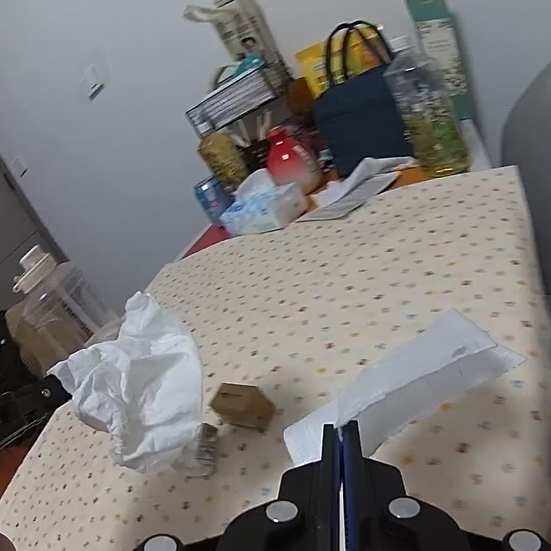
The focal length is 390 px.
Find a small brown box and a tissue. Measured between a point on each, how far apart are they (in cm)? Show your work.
Small brown box: at (240, 405), depth ≈ 30.5 cm
Tissue: at (137, 385), depth ≈ 20.3 cm
Difference in the image plane ≈ 4.7 cm
Depth difference = 30.5 - 20.3 = 10.2 cm
Distance = sqrt(difference in the image plane^2 + depth difference^2) = sqrt(4.7^2 + 10.2^2) = 11.2 cm
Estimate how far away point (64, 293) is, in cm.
44.9
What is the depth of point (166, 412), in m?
0.200
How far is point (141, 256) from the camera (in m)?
1.481
